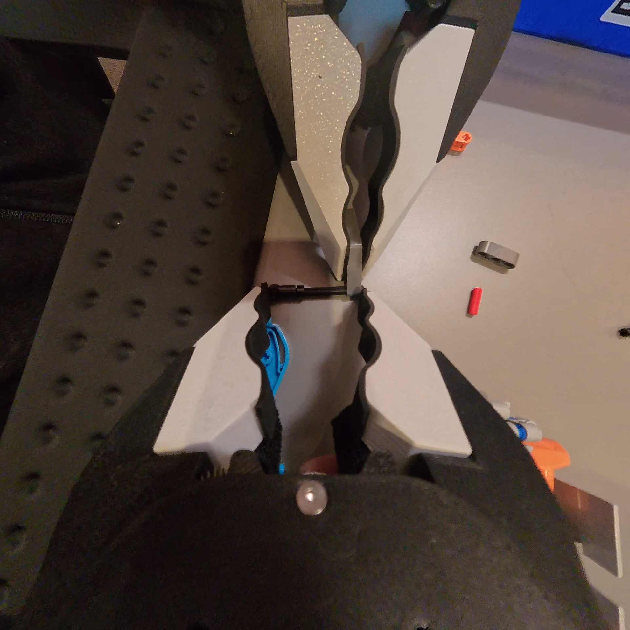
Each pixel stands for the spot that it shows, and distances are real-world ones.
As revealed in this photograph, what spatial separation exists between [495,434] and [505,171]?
178 millimetres

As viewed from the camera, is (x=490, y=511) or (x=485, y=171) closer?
(x=490, y=511)

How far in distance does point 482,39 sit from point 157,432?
0.527 ft

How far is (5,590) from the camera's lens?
0.113m

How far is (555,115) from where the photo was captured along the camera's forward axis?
17.6cm

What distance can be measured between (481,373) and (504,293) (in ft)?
0.166

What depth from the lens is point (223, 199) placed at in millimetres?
144

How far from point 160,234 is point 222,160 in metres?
0.053

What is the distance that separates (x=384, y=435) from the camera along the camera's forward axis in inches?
2.68

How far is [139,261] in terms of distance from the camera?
0.137m

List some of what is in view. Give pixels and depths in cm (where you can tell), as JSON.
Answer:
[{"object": "beam", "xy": [354, 265], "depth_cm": 14.0}, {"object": "pin", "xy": [306, 290], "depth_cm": 15.0}, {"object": "small orange connector", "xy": [461, 141]}]

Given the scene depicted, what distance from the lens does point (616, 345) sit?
6.04 inches

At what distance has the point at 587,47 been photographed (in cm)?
18.2

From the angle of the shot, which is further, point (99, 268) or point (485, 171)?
point (485, 171)

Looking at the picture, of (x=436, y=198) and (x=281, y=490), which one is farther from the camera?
(x=436, y=198)

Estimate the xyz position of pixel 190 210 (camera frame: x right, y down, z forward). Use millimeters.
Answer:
(-67, -56, 142)

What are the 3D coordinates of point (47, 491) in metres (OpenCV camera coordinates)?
(-0.121, 0.080, 0.119)

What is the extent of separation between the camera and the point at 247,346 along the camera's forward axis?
92 mm
